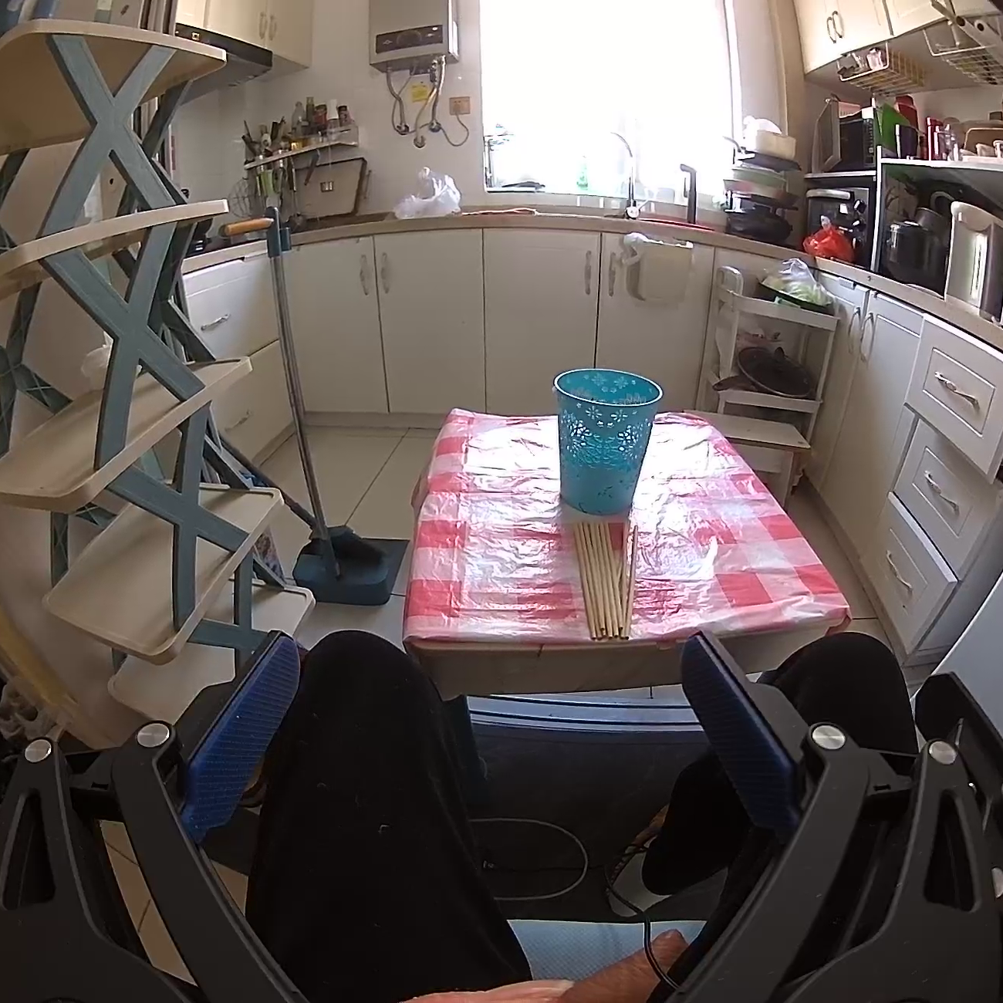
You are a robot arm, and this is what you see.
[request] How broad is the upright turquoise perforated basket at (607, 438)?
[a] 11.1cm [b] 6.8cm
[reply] a
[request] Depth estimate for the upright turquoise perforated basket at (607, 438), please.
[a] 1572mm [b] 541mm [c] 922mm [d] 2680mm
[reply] b
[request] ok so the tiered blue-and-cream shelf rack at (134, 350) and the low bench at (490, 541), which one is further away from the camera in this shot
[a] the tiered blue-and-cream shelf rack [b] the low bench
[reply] b
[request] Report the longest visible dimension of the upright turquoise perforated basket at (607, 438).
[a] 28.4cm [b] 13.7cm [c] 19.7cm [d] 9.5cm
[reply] c
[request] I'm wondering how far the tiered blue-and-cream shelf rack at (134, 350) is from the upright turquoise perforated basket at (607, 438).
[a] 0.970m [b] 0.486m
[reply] b
